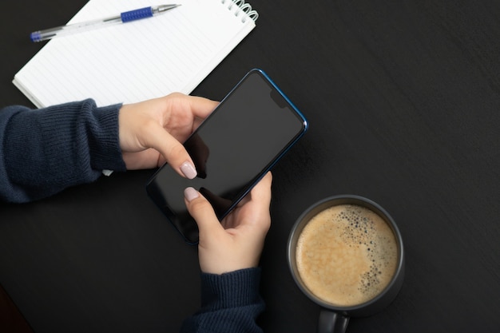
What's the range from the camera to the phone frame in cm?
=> 66.5 cm
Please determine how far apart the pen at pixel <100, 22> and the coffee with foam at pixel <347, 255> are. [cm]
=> 32.7 cm
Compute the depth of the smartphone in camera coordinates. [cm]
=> 66.9 cm
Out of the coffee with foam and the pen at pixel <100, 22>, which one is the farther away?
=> the pen
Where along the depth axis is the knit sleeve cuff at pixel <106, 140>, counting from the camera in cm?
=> 68.9 cm
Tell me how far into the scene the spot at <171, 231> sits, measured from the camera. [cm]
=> 69.2 cm
